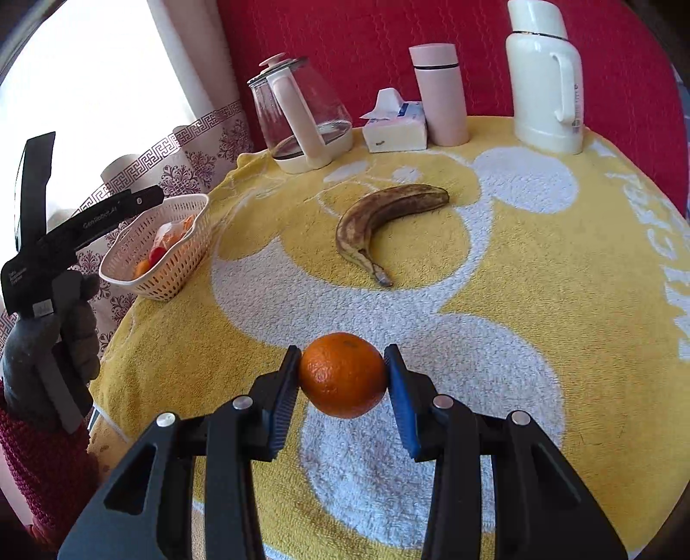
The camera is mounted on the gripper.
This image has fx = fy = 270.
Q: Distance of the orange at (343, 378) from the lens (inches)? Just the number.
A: 3.9
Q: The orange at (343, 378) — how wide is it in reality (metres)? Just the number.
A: 0.035
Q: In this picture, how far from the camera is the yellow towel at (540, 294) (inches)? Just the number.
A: 5.8
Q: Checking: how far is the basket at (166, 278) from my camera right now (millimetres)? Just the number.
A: 251
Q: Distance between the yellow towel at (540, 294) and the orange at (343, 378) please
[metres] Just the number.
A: 0.147
